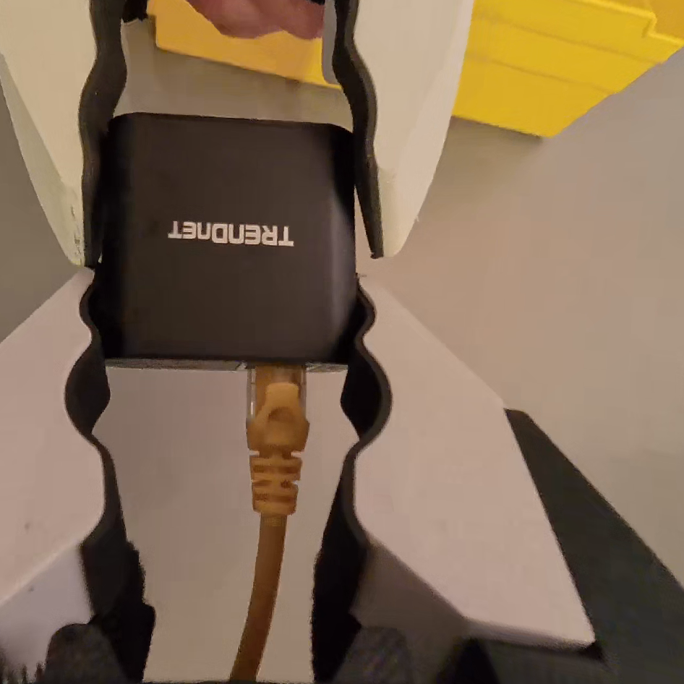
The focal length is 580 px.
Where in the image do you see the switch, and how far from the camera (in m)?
(224, 194), 0.118 m

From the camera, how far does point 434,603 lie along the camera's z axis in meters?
0.068

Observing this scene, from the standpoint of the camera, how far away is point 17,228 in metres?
0.265

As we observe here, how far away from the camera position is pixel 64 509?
0.068m

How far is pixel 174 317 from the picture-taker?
0.111 meters

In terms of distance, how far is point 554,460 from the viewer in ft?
0.296

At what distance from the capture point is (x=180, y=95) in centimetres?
32.7

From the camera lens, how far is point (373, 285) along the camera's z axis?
127 mm

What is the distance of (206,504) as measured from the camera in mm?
262

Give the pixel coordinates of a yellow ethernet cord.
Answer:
(272, 449)
